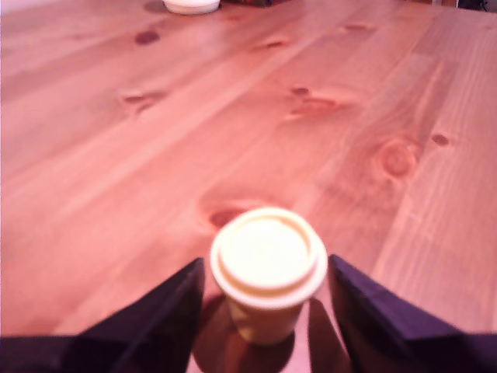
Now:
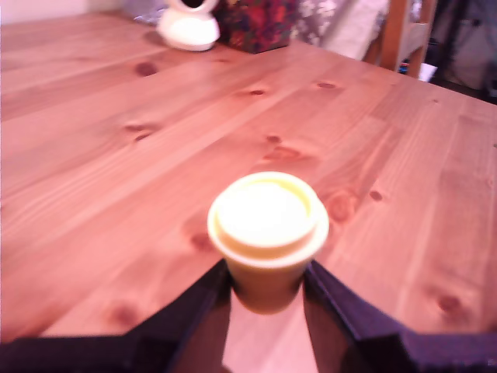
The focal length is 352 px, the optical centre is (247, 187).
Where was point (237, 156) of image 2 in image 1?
[258, 115]
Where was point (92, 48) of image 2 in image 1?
[87, 25]
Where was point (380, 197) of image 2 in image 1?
[445, 141]
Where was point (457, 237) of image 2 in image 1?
out of view
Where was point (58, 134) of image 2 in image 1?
[49, 115]
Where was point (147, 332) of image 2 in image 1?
on the gripper
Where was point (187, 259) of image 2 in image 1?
[208, 242]
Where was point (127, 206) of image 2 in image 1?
[131, 185]
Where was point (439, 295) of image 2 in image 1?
out of view
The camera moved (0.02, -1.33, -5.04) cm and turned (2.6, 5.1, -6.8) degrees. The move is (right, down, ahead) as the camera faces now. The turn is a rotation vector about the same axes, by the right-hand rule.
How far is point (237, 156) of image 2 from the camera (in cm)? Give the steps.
In image 1: (258, 115)
Lens distortion: small
With the camera's turn undone = (258, 115) rotated by (-2.6, -5.1, 6.8) degrees = (234, 131)
Parallax in y = 131 - 156 = -25 px
Pixels from centre = 131 - 187 = -56 px
Depth = (focal length * move down - pixels from centre * move ahead) / parallax = (352 * (-1.33) - (-56) * (-5.04)) / (-25) = (-468.16 - 282.24) / (-25) = -750.4 / (-25) = 30.0 cm
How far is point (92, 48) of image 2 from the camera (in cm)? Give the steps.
In image 1: (87, 25)
Lens distortion: small
With the camera's turn undone = (87, 25) rotated by (-2.6, -5.1, 6.8) degrees = (72, 18)
Parallax in y = 18 - 48 = -30 px
Pixels from centre = 18 - 187 = -169 px
Depth = (focal length * move down - pixels from centre * move ahead) / parallax = (352 * (-1.33) - (-169) * (-5.04)) / (-30) = (-468.16 - 851.76) / (-30) = -1319.92 / (-30) = 44.0 cm
